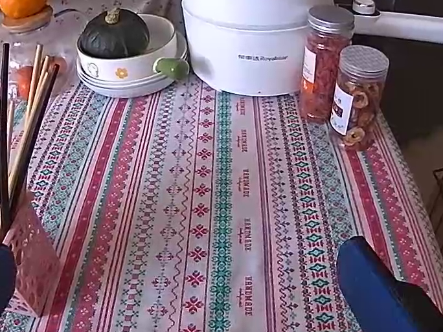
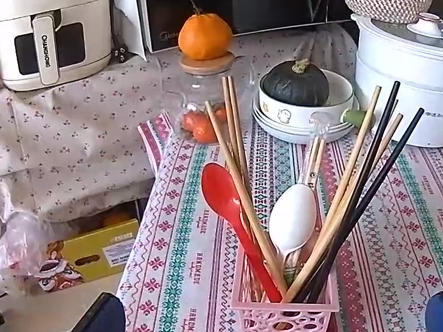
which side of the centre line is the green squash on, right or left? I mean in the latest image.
Right.
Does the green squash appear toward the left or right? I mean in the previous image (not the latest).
Left.
